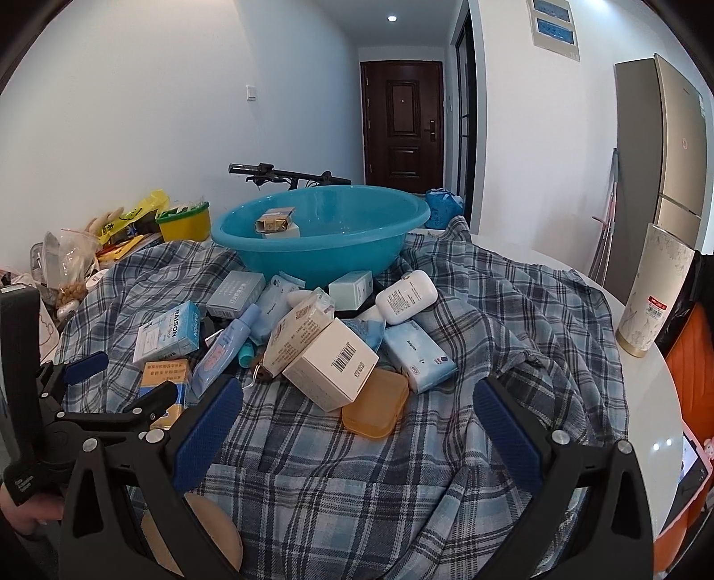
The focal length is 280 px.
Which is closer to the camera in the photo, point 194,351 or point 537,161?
point 194,351

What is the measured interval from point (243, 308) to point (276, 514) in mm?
203

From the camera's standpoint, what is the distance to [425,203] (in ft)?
1.336

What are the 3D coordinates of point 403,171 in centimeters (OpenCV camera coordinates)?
(73.2, -195.1, 387.0)

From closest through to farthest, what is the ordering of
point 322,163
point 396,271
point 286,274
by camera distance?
point 286,274 → point 396,271 → point 322,163

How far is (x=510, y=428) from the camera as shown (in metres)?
0.072

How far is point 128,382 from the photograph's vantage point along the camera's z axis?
215 mm

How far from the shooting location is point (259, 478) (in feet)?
0.527

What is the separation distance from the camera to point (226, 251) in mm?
466

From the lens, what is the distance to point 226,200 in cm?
115.6

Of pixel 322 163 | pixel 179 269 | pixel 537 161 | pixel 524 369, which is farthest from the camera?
pixel 322 163

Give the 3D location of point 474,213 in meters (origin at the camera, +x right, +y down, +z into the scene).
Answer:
(0.799, -0.574, 1.662)

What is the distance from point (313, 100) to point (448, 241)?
215.9 centimetres

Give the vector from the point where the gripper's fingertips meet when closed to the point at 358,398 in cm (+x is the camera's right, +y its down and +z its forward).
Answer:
(0.1, 4.3, 7.8)

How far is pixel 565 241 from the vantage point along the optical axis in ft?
4.514

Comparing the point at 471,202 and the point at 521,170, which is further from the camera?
the point at 471,202

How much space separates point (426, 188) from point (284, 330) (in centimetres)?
425.5

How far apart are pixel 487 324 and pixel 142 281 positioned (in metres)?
0.575

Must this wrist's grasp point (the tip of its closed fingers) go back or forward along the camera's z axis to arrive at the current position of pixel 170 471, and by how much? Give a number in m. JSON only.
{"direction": "back", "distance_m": 0.078}

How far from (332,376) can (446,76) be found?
4.167m

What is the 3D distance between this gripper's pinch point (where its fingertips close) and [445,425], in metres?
0.113

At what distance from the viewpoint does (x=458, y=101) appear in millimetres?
2325

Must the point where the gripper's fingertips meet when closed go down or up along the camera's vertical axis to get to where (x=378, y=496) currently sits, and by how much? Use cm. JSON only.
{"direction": "down", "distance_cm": 8.9}

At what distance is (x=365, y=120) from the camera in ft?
11.587

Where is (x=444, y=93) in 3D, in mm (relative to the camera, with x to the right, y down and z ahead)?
(1275, -2940, 2967)

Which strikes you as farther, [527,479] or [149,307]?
[149,307]

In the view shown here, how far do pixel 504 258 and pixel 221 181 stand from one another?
1.211m
